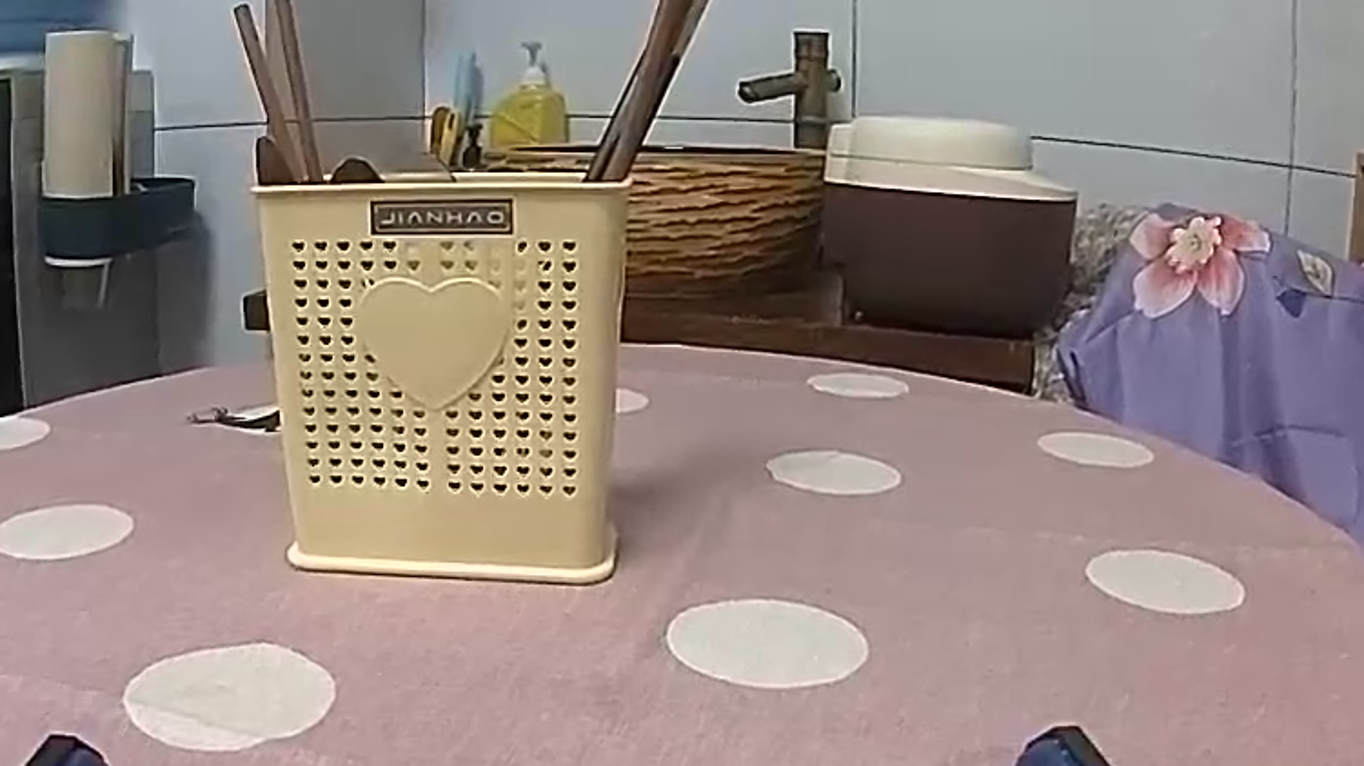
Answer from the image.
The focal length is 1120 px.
I'm about to grab the cream plastic utensil holder located at (444, 322). How wide is it (cm)? Roughly is fine. Number only. -> 13
Need depth of the woven basket located at (716, 215) from the camera. Answer in cm. Roughly is fine. Number only. -> 104
Say the depth of the cream plastic utensil holder located at (444, 322). Answer in cm. Roughly is fine. Number only. -> 41
